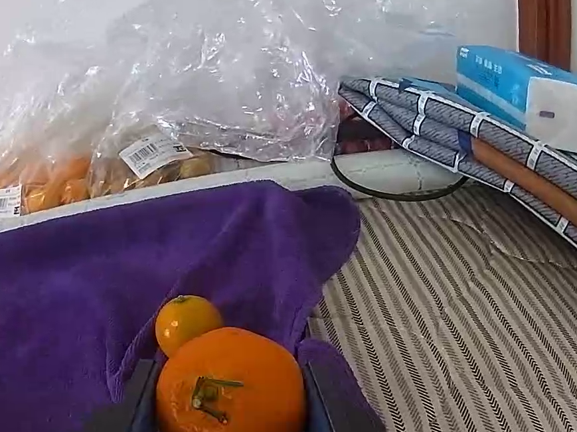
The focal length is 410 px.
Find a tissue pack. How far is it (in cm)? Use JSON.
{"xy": [528, 95], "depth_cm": 21.9}
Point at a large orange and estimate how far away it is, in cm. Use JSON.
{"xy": [230, 403], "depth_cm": 9.4}
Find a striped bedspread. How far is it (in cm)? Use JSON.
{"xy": [488, 347], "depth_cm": 17.2}
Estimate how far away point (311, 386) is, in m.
0.101
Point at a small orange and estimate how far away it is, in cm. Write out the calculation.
Position in the image: (186, 322)
Opposite edges: (155, 338), (211, 304)
Span in the image = sqrt((211 - 155)^2 + (338 - 304)^2) = 66 px
Actual span: about 3.2 cm
Depth = focal length * actual span / span in the image = 410 * 3.2 / 66 = 19.9 cm
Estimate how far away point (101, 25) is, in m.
0.336
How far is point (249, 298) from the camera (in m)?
0.216
